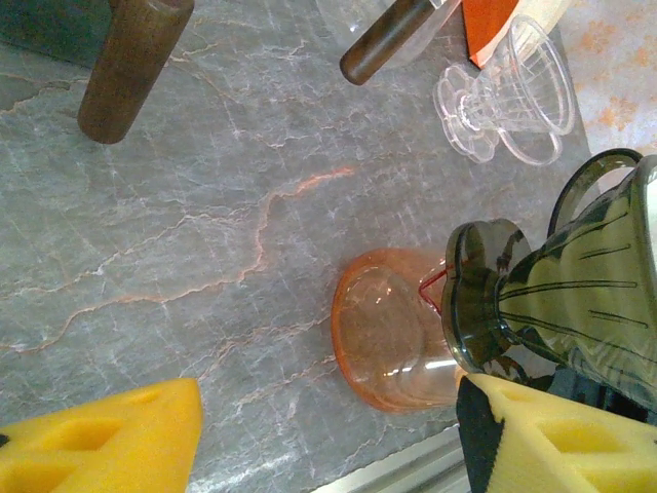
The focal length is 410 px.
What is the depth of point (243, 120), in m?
0.24
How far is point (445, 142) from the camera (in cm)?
37.3
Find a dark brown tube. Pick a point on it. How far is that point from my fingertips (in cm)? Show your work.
Where the fingertips would meet: pixel (328, 397), depth ≈ 9.4 cm
Dark brown tube: pixel (402, 20), depth ≈ 23.6 cm
Forward = object depth - fingertip depth = 23.6 - 9.4 = 14.2 cm
Right of the fingertips ≈ 4.6 cm
Down from the fingertips ≈ -16.9 cm
Total distance = √(forward² + right² + down²) = √(14.2² + 4.6² + (-16.9)²) = 22.5 cm
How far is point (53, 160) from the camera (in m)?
0.17
